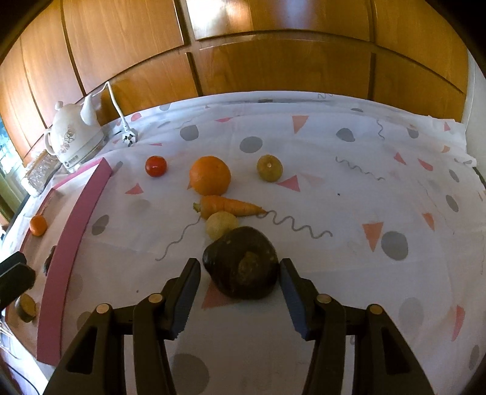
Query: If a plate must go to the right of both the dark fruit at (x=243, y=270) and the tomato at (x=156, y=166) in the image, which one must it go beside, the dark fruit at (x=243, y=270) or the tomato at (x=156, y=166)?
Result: the dark fruit
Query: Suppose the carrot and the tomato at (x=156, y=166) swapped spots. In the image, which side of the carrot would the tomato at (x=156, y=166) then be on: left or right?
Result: right
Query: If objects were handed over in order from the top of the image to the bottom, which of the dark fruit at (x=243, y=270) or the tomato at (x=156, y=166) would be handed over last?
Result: the dark fruit
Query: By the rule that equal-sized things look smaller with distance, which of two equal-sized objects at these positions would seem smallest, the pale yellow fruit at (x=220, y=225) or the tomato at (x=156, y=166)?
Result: the tomato
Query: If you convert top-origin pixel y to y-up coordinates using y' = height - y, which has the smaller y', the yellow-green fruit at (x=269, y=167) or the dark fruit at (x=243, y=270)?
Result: the dark fruit
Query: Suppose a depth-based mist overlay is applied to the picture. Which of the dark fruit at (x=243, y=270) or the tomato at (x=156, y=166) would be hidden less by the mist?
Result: the dark fruit
